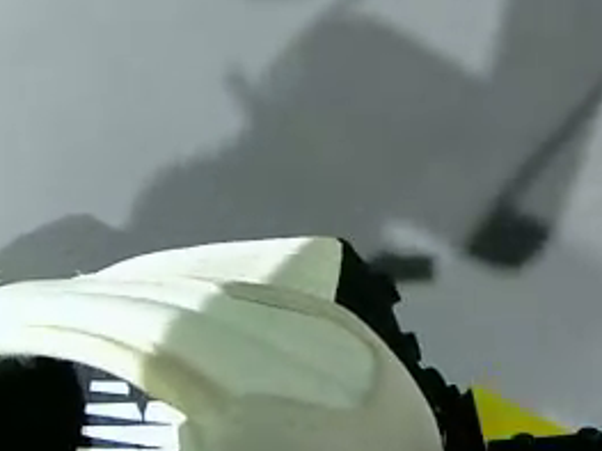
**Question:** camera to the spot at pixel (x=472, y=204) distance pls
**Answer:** 28.2 centimeters

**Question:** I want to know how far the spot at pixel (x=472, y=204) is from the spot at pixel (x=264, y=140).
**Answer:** 13.3 centimeters

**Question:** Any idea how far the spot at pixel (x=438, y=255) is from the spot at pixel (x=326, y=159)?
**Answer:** 8.9 centimeters

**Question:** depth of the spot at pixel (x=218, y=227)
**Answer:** 29.1 centimeters

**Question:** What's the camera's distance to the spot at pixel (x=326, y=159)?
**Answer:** 28.8 centimeters

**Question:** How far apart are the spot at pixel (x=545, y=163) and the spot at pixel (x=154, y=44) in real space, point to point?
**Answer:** 26.9 centimeters

